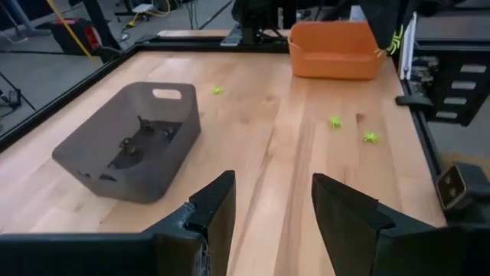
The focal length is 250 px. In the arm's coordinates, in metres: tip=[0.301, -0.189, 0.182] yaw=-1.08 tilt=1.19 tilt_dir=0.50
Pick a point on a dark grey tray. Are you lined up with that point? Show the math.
Dark grey tray: at (126, 171)
Spot straight below the gripper: below the image
Offset right in the image ≈ -0.156 m
Offset up in the image ≈ 0.122 m
Image right, in the arm's axes = (cos(yaw), sin(yaw)) = (cos(-1.08), sin(-1.08)) = (0.471, -0.882)
Image up, in the arm's axes = (-sin(yaw), cos(yaw)) = (0.882, 0.471)
Move = offset right × image right + offset up × image up = -0.156 × (0.471, -0.882) + 0.122 × (0.882, 0.471) = (0.034, 0.195) m
Goal = tip + move = (0.301, -0.189) + (0.034, 0.195) = (0.335, 0.006) m
Distance to move = √(0.034² + 0.195²) = 0.198 m
Lined up (within 0.02 m)? 0.198 ≥ 0.02, so no
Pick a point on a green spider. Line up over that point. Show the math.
Green spider: at (371, 137)
Spot straight below the gripper: below the image
Offset right in the image ≈ 0.182 m
Offset up in the image ≈ 0.229 m
Image right, in the arm's axes = (cos(yaw), sin(yaw)) = (cos(-1.08), sin(-1.08)) = (0.471, -0.882)
Image up, in the arm's axes = (-sin(yaw), cos(yaw)) = (0.882, 0.471)
Move = offset right × image right + offset up × image up = 0.182 × (0.471, -0.882) + 0.229 × (0.882, 0.471) = (0.288, -0.053) m
Goal = tip + move = (0.301, -0.189) + (0.288, -0.053) = (0.589, -0.242) m
Distance to move = √(0.288² + (-0.053)²) = 0.293 m
Lined up before the move (within 0.02 m)? 0.293 ≥ 0.02, so no
